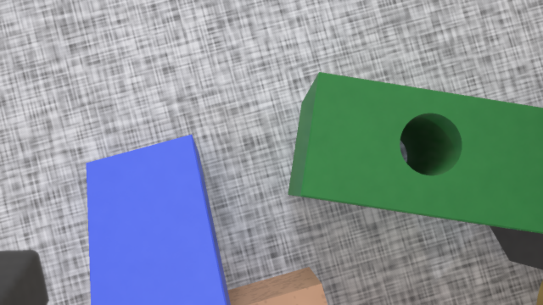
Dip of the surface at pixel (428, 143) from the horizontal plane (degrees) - 90°
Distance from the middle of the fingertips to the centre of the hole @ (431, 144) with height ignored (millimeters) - 53 millimeters
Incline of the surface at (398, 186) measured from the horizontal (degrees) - 0°
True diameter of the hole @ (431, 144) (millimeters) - 21 millimeters
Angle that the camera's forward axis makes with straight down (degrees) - 5°
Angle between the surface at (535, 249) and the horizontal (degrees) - 90°
